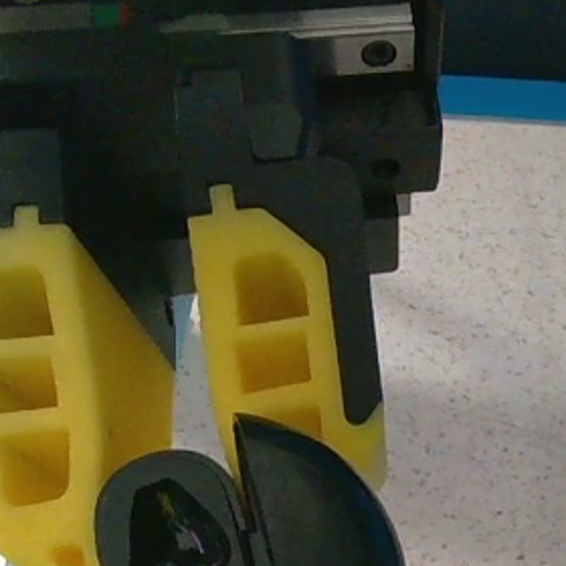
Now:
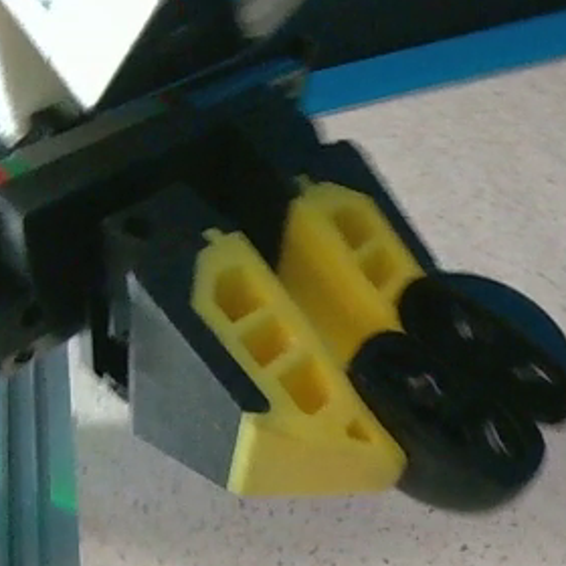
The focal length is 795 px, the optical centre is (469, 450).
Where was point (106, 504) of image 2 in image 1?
[198, 411]
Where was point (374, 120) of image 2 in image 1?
[543, 138]
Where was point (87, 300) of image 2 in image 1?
moved
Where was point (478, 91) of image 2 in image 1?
out of view
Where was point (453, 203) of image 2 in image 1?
out of view
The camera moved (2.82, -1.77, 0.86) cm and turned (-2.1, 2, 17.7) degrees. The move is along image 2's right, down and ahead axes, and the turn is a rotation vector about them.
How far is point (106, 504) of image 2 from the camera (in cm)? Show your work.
Same point in image 1: (198, 411)
Lens distortion: small
Without the rotation = (198, 411) rotated by (2.1, -2, -17.7) degrees = (163, 471)
Shift in x = 163 − 106 = 57 px
Pixels from centre = 163 − 469 = -306 px
Depth = (focal length × move right − pixels from centre × move ahead) / shift = (795 × 2.82 − (-306) × 0.86) / 57 = (2241.9 − (-263.16)) / 57 = 2505.06 / 57 = 43.9 cm
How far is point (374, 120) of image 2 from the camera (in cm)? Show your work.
Same point in image 1: (543, 138)
Lens distortion: small
Without the rotation = (543, 138) rotated by (2.1, -2, -17.7) degrees = (412, 101)
Shift in x = 412 − 374 = 38 px
Pixels from centre = 412 − 469 = -57 px
Depth = (focal length × move right − pixels from centre × move ahead) / shift = (795 × 2.82 − (-57) × 0.86) / 38 = (2241.9 − (-49.02)) / 38 = 2290.92 / 38 = 60.3 cm
